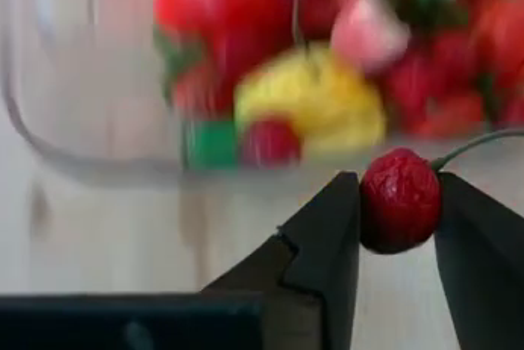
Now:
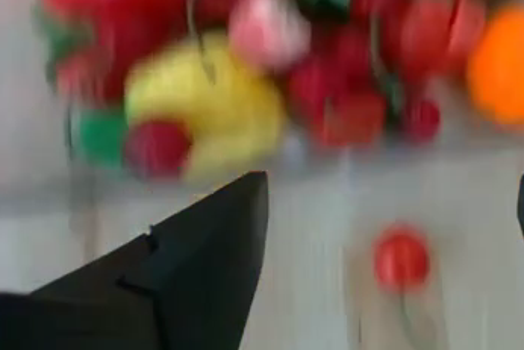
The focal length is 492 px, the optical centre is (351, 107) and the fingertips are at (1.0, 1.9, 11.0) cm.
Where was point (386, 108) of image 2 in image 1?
[485, 104]
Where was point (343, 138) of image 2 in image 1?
[444, 130]
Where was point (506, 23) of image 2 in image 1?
out of view
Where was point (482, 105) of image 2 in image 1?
out of view
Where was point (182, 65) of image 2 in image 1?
[288, 70]
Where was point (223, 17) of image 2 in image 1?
[326, 26]
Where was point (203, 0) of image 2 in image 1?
[306, 12]
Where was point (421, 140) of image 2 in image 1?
out of view
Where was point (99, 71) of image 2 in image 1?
[210, 82]
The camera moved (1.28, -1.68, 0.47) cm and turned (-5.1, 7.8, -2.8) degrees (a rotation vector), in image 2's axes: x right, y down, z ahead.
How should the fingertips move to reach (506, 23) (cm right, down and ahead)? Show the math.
In image 1: out of view, so can't triangulate
Depth: about 20.7 cm
Right of the camera = (x - centre x) * depth / focal length = (506 - 351) * 20.7 / 492 = 6.5 cm
Down from the camera = (y - centre y) * depth / focal length = (23 - 107) * 20.7 / 492 = -3.5 cm
Offset = (right, down, depth) - fingertips = (6.5, -3.5, 20.7) - (1.0, 1.9, 11.0) = (5.5, -5.4, 9.7) cm
Would the fingertips close on that exact spot? no
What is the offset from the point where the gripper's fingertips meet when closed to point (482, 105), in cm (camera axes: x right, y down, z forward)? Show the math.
In image 1: out of view, so can't triangulate
Depth: about 21.2 cm
Right of the camera = (x - centre x) * depth / focal length = (482 - 351) * 21.2 / 492 = 5.6 cm
Down from the camera = (y - centre y) * depth / focal length = (105 - 107) * 21.2 / 492 = -0.1 cm
Offset = (right, down, depth) - fingertips = (5.6, -0.1, 21.2) - (1.0, 1.9, 11.0) = (4.6, -2.0, 10.2) cm
Would the fingertips close on that exact spot? no
